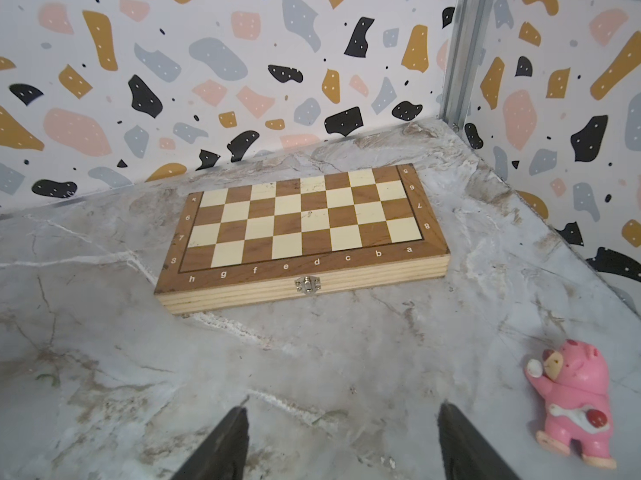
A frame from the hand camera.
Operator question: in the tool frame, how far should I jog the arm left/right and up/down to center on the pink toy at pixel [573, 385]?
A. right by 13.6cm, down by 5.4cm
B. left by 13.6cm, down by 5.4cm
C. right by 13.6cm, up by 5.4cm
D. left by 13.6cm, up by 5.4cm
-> A
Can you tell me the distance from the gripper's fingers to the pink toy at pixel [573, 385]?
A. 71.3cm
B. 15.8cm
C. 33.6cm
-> B
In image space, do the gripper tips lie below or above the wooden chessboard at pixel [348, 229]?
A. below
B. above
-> A
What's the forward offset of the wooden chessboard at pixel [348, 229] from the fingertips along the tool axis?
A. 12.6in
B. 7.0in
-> B
